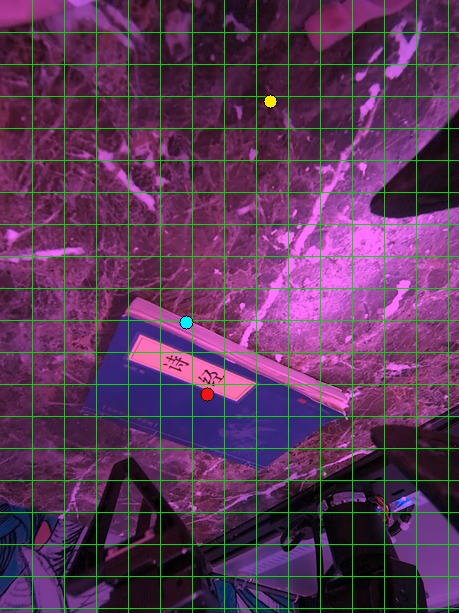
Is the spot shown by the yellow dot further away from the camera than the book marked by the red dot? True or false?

False.

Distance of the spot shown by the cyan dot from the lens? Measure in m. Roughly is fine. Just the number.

0.20

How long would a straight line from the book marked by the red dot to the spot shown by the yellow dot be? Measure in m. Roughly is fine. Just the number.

0.20

